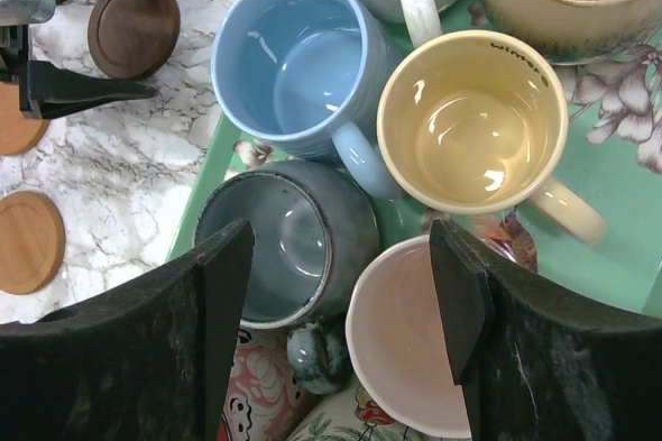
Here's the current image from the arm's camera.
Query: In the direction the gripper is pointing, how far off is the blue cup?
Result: approx. 0.175 meters
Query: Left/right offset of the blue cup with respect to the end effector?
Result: left 0.029 meters
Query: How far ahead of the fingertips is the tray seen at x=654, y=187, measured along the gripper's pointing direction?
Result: approx. 0.072 meters
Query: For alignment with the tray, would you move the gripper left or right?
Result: right
